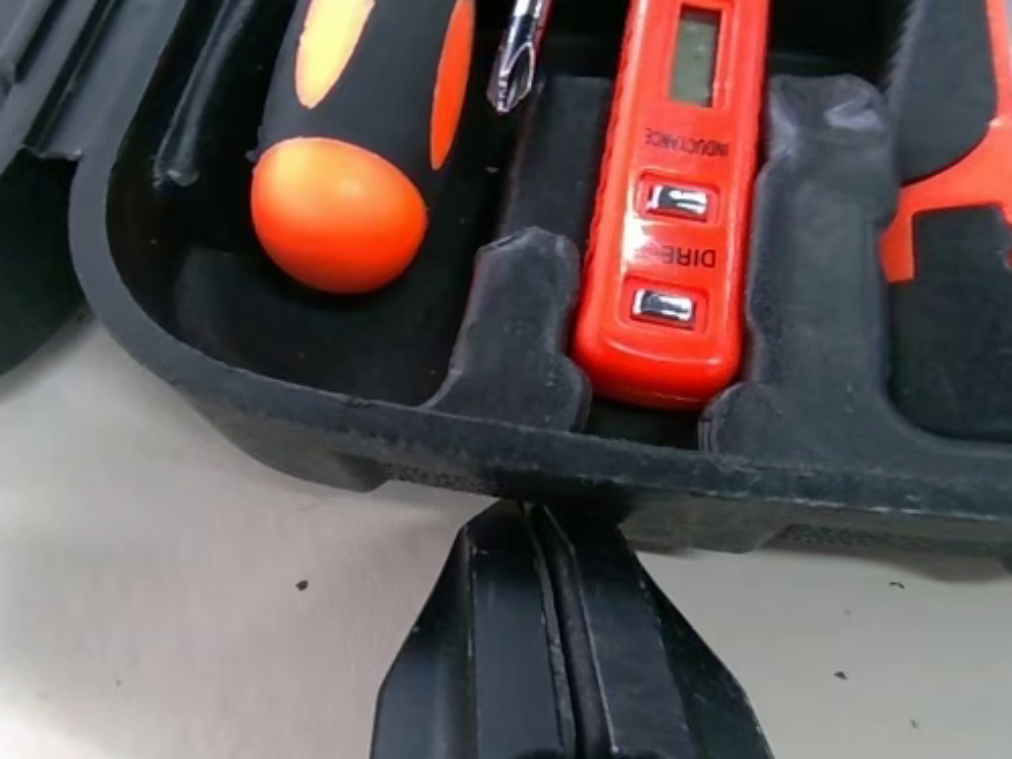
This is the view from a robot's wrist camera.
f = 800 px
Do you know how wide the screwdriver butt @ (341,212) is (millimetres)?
21 millimetres

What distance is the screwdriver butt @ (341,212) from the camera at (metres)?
0.093 metres

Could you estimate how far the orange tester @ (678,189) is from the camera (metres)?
0.092 metres

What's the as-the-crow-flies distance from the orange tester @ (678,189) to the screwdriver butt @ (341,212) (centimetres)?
3.9 centimetres

